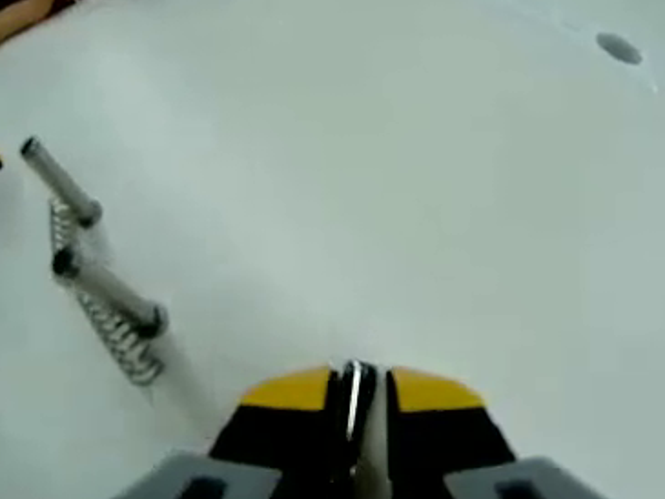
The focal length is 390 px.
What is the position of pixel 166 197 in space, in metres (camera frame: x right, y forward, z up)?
(-0.082, 0.176, 0.023)

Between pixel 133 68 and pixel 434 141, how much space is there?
0.746ft

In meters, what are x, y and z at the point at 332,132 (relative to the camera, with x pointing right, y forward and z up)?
(0.000, 0.183, 0.058)

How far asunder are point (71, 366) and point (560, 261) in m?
0.217

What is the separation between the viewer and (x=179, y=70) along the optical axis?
0.227 meters

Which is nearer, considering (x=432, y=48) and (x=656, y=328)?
(x=656, y=328)

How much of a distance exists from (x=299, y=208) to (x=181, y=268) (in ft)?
0.191

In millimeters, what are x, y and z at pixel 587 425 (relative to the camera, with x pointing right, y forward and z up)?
(90, 108, -70)

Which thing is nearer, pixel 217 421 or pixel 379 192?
pixel 217 421

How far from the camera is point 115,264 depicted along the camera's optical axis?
0.161 metres

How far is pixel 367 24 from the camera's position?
9.01 inches

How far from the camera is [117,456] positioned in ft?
0.396

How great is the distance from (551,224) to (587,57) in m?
0.155

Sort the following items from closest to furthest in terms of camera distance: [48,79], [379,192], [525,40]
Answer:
1. [379,192]
2. [525,40]
3. [48,79]

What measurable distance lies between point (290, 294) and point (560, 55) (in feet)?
0.749

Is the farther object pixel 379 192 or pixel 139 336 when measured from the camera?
pixel 379 192

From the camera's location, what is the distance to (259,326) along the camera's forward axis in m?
0.142

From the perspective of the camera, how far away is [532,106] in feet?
0.588

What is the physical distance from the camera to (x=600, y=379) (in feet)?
0.376

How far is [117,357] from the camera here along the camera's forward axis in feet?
0.456

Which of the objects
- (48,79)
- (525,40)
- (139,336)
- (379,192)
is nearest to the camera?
(139,336)

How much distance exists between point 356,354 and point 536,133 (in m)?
0.140

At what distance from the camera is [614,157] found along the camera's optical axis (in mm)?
158
